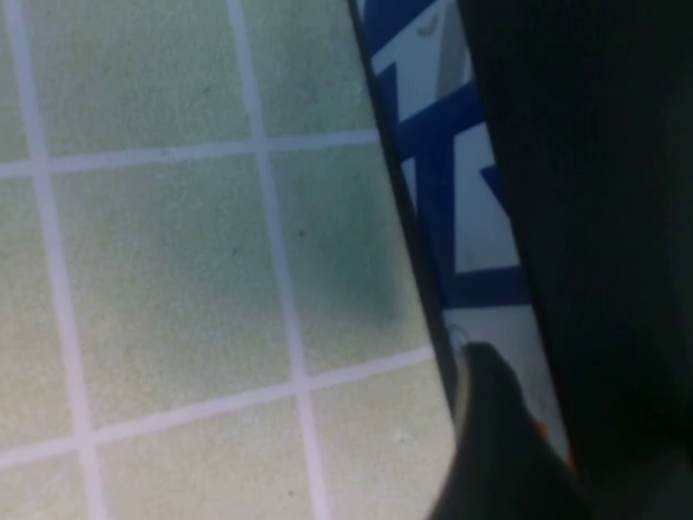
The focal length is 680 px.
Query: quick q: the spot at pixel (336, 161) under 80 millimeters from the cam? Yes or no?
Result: no
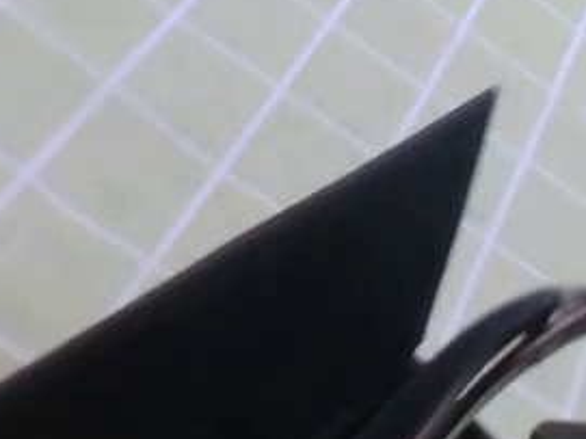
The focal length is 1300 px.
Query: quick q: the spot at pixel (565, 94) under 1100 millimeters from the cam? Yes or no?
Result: yes
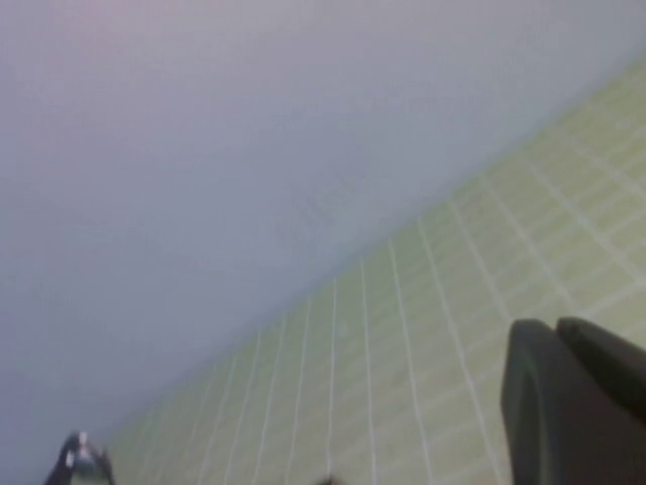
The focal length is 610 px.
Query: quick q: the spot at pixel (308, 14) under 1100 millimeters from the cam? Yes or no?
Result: yes
